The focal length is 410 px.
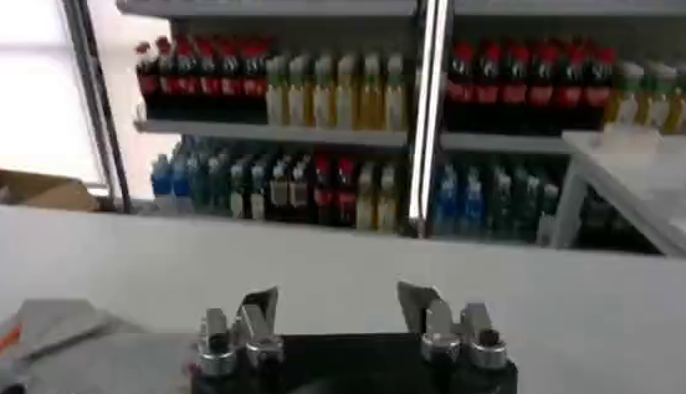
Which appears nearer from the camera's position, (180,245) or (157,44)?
(180,245)

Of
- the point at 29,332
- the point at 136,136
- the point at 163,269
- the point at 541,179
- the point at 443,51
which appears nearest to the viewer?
the point at 29,332

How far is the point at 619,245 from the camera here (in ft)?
4.167

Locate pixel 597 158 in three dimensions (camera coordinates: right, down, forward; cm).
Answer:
(51.8, -7.8, 85.4)

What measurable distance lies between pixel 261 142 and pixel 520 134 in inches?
34.94

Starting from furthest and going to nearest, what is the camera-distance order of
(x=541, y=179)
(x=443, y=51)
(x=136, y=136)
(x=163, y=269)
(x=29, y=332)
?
(x=136, y=136) → (x=541, y=179) → (x=443, y=51) → (x=163, y=269) → (x=29, y=332)

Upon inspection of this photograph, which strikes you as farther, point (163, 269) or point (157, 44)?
point (157, 44)

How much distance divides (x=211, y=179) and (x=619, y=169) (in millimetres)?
1143

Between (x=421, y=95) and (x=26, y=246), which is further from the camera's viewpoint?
(x=421, y=95)

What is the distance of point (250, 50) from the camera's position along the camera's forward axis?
1260 mm

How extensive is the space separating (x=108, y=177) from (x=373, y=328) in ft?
7.310

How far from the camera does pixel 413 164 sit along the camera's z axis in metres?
1.182

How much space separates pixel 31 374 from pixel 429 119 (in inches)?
39.23

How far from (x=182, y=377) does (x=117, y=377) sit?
53 millimetres

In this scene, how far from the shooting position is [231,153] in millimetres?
1480

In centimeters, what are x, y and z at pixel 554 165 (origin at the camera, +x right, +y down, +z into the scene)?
(68.4, -9.9, 135.1)

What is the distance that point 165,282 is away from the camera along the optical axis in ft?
1.456

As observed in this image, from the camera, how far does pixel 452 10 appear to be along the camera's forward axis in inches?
40.21

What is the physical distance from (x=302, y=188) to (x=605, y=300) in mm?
1013

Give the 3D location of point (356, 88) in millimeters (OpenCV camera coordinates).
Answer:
(37, -318, 1232)

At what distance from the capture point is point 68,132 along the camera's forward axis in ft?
7.128

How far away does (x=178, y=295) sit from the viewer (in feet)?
1.389

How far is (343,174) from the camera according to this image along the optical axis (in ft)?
4.302
